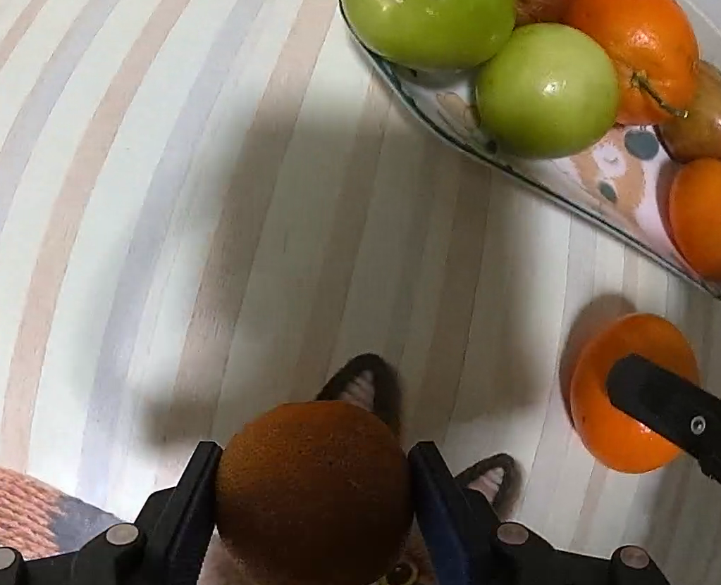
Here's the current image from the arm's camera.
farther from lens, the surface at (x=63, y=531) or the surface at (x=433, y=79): surface at (x=433, y=79)
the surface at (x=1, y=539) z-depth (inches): 3.9
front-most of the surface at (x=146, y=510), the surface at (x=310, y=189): surface at (x=146, y=510)
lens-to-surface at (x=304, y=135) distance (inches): 5.9
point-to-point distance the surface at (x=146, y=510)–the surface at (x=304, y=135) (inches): 5.1
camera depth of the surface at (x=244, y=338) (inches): 5.3
